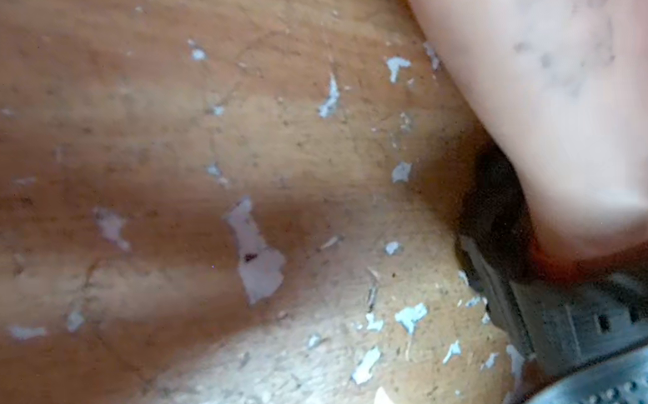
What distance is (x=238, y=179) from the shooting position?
11.4 cm

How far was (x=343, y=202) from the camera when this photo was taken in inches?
4.95

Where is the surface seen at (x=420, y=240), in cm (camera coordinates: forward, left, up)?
(13.9, -2.5, -0.9)

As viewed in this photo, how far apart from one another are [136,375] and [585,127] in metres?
0.090

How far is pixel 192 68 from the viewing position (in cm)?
10.7

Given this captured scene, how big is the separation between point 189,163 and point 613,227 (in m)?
0.082

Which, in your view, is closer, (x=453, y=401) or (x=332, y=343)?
(x=332, y=343)

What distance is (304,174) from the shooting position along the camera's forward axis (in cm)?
12.0

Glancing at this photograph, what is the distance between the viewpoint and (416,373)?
14.5 cm

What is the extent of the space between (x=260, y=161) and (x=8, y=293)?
0.137 ft

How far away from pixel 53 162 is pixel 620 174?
9.8 cm

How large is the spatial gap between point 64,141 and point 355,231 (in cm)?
5.5

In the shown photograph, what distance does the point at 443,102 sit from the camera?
135 millimetres

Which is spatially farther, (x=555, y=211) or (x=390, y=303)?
(x=390, y=303)

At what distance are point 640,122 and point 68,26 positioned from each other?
0.099 metres

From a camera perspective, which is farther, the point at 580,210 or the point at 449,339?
the point at 449,339

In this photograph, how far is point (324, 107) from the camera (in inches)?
4.72

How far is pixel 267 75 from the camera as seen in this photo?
113mm

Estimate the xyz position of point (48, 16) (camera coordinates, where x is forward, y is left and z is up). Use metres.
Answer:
(0.096, 0.038, 0.025)

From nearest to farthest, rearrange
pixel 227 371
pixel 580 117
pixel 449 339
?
pixel 580 117 → pixel 227 371 → pixel 449 339

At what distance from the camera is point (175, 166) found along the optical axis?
10.8cm

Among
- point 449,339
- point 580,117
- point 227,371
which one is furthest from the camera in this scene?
point 449,339

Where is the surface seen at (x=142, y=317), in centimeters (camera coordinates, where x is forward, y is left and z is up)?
(11.0, 2.9, -1.9)
